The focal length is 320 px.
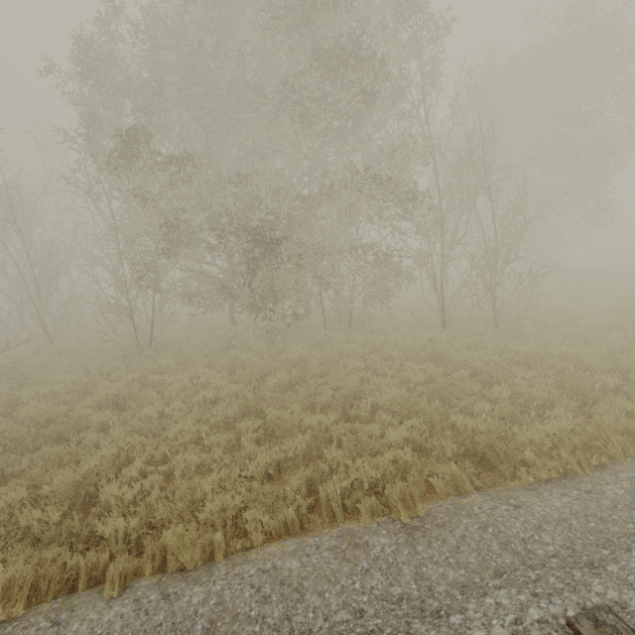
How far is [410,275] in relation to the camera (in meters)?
13.9

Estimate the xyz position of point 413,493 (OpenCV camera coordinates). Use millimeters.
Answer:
(1210, 2225, 4012)

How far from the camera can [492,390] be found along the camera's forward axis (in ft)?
23.8

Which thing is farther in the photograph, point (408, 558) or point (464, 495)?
point (464, 495)

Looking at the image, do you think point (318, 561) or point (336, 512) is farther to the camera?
point (336, 512)

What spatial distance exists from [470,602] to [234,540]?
2712 millimetres

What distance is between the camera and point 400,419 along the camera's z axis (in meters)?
6.71

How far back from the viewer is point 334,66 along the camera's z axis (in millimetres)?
9766

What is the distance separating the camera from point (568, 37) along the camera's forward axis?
19.4m

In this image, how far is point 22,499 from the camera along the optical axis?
5250 mm

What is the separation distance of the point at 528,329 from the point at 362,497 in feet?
31.6

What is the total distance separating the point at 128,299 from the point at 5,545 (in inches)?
391

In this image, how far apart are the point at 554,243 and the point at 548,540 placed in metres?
28.2

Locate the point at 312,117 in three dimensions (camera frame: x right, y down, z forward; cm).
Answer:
(-19, -681, 1081)

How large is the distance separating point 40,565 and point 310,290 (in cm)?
1130

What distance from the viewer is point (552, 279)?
2077cm

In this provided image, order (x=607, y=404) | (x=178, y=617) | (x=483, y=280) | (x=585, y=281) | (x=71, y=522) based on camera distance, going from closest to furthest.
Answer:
1. (x=178, y=617)
2. (x=71, y=522)
3. (x=607, y=404)
4. (x=483, y=280)
5. (x=585, y=281)

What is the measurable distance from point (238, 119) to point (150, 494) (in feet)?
43.1

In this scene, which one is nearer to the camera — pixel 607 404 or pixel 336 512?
pixel 336 512

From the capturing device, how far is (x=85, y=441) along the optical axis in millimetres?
6789

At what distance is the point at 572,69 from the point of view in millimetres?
18891

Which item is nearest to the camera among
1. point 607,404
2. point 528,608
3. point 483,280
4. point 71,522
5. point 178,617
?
point 528,608

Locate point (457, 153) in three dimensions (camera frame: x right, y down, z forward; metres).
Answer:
(5.26, -6.15, 11.89)
